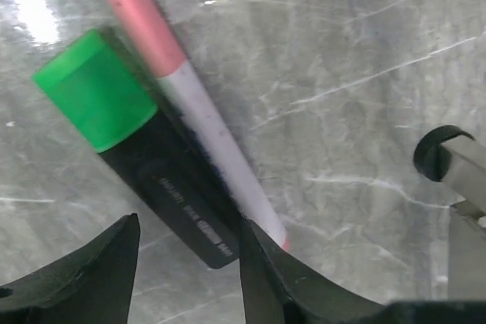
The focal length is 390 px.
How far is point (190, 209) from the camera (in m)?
0.146
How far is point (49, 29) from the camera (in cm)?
12.4
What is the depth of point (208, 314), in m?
0.195
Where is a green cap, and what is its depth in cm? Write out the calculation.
Position in the image: (86, 80)
Edge pixels: (62, 52), (129, 134)
Span in the image = sqrt((129 - 62)**2 + (134 - 52)**2) = 106 px
True span ~ 3.2 cm
Distance from the camera = focal length * true span / span in the image = 390 * 3.2 / 106 = 11.8 cm
